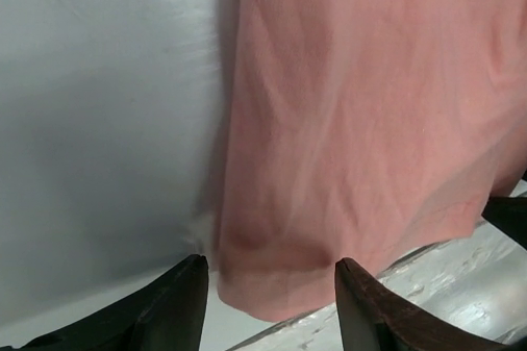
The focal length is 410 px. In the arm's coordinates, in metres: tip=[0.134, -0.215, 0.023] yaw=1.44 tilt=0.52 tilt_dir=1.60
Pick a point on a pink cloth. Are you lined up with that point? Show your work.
Pink cloth: pixel (404, 83)
Where the gripper would land: (272, 258)
Gap right in the image ≈ 0.050 m
Gap up in the image ≈ 0.055 m
Image right, in the arm's axes = (cos(yaw), sin(yaw)) = (cos(1.44), sin(1.44)) = (0.130, 0.991)
Image up, in the arm's axes = (-sin(yaw), cos(yaw)) = (-0.991, 0.130)
Move = gap right * image right + gap up * image up = 0.050 * (0.130, 0.991) + 0.055 * (-0.991, 0.130) = (-0.048, 0.057) m
Target = tip + move = (0.134, -0.215) + (-0.048, 0.057) = (0.086, -0.158) m
Distance to move = sqrt((-0.048)^2 + 0.057^2) = 0.075 m
Lined up (within 0.02 m)? 0.075 >= 0.02, so no
